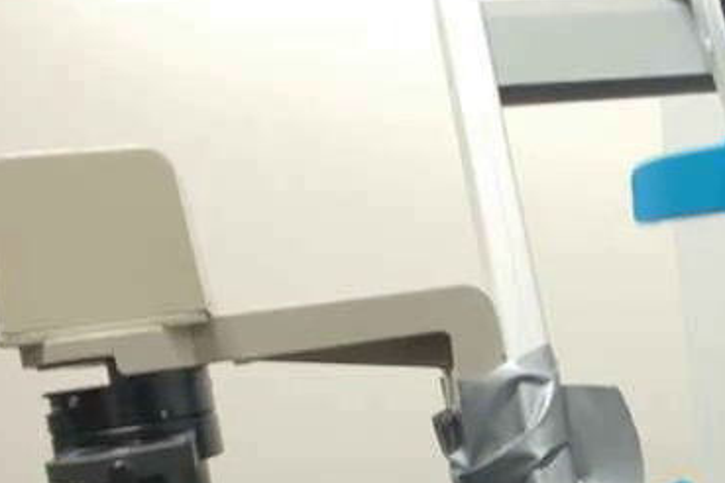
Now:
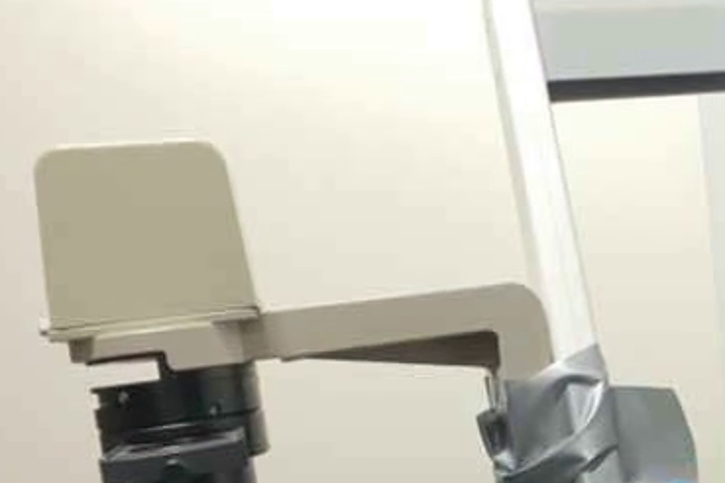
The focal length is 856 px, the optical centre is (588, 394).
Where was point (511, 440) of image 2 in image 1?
[465, 439]
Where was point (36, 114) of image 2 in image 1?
[0, 120]
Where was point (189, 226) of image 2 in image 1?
[139, 231]
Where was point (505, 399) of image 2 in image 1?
[459, 399]
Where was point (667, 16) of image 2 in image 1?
[617, 21]
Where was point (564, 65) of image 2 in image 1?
[515, 69]
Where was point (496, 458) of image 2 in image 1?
[451, 457]
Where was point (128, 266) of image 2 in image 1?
[78, 271]
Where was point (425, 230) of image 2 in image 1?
[396, 233]
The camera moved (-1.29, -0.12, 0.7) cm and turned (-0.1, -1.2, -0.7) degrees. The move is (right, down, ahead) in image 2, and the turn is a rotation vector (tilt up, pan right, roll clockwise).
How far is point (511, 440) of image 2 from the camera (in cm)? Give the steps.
Match in image 1: (465, 439)
Lens distortion: small
With the camera's turn undone = (465, 439) rotated by (0.1, 1.2, 0.7) degrees = (483, 436)
Shift in x = 483 - 511 = -28 px
Pixels from centre = 483 - 588 = -105 px
Depth = (focal length * move right - pixels from centre * move ahead) / shift = (856 * (-1.29) - (-105) * 0.7) / (-28) = (-1104.24 - (-73.5)) / (-28) = -1030.74 / (-28) = 36.8 cm
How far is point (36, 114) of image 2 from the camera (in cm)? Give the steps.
Match in image 1: (0, 120)
Lens distortion: too large to triangulate
Depth ≈ 117.3 cm
